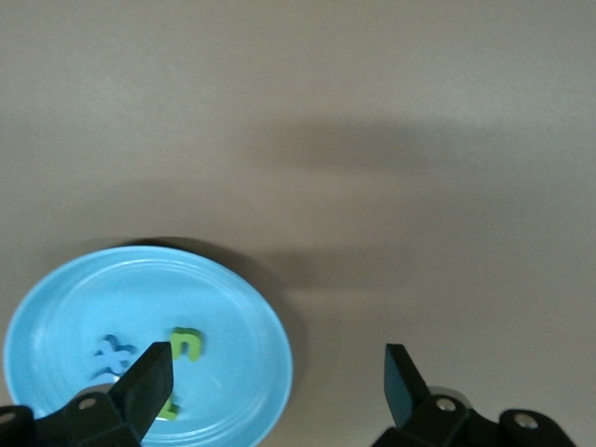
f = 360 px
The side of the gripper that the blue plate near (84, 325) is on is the left.
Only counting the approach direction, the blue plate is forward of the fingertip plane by 10cm.
